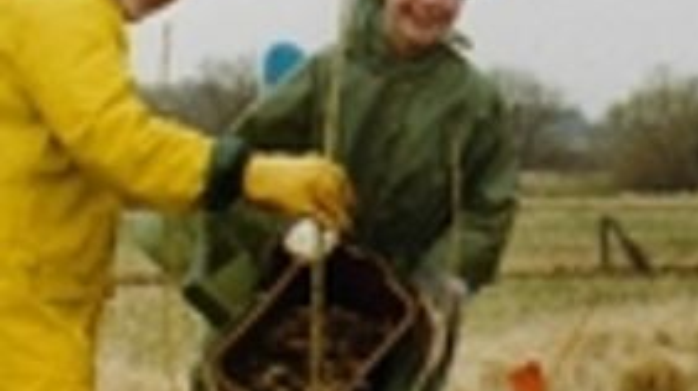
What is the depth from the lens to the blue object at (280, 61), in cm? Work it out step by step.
Opposite edges: (274, 42), (274, 86)
Real size across the view: about 8.7 cm
Size in the image = 86 - 42 = 44 px
Focal length: about 2000 px
Distance from the camera = focal length * real size / size in the image = 2000 * 8.7 / 44 = 395.5 cm
